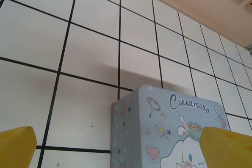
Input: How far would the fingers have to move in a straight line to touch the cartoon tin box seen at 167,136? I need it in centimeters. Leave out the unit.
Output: 12.2
